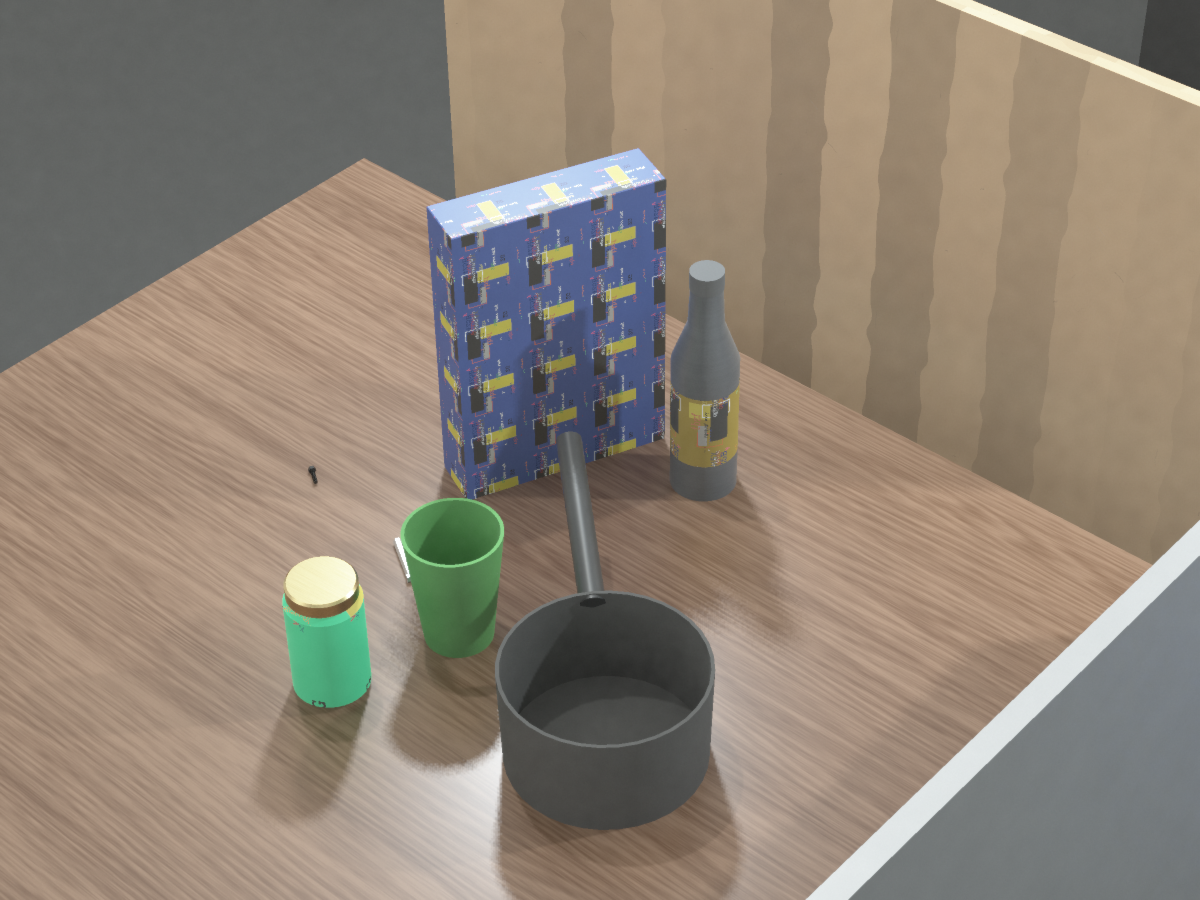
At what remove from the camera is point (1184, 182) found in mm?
2085

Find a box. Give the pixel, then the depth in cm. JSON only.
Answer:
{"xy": [550, 319], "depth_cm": 212.0}

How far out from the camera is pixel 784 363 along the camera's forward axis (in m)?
2.555

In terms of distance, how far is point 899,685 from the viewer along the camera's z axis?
79.77 inches

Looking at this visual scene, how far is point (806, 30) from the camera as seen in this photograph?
2294mm

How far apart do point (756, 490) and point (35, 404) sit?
26.74 inches

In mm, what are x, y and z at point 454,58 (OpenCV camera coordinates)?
(-157, -421, 2672)

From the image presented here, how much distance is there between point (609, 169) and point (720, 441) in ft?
0.844

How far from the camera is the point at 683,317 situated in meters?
2.629

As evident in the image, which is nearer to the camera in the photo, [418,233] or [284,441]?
[284,441]

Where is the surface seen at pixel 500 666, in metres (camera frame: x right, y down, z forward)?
(-0.077, 0.168, 1.925)

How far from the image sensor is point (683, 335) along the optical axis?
2.114 m

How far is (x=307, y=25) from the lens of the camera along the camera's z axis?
406.7 centimetres

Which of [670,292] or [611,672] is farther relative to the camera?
[670,292]

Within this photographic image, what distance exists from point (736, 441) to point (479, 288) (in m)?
0.280

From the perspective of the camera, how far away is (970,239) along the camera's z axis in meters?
2.286

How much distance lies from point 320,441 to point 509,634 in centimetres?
40.7

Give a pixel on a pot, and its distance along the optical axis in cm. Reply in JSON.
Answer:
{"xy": [603, 691], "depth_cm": 201.9}

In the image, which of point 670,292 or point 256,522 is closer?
point 256,522
